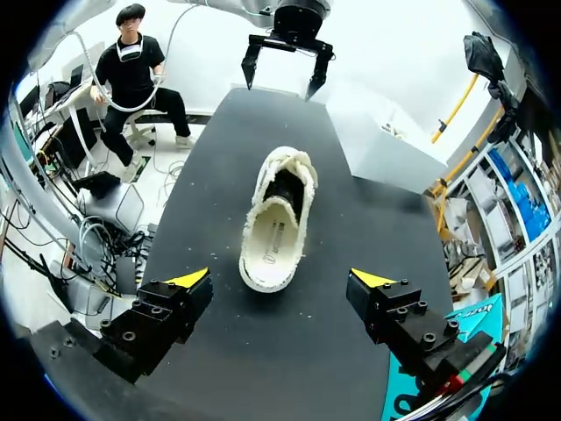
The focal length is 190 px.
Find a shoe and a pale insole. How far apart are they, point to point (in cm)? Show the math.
Shoe: pixel (273, 237), depth ≈ 25.7 cm
Pale insole: pixel (269, 262), depth ≈ 23.3 cm
Offset across the image ≈ 3.0 cm
Depth offset = 25.7 - 23.3 = 2.4 cm
Total distance = √(offset across the image² + depth offset²) = √(3.0² + 2.4²) = 3.8 cm
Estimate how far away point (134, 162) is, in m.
1.088
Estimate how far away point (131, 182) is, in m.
1.053
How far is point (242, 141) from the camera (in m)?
0.397
